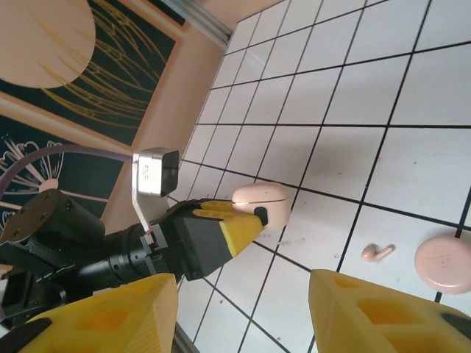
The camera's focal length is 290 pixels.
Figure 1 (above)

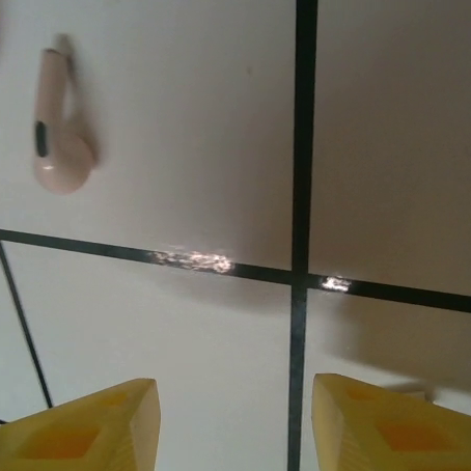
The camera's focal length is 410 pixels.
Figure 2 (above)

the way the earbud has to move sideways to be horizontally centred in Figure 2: right.
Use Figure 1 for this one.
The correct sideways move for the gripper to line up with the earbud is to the right.
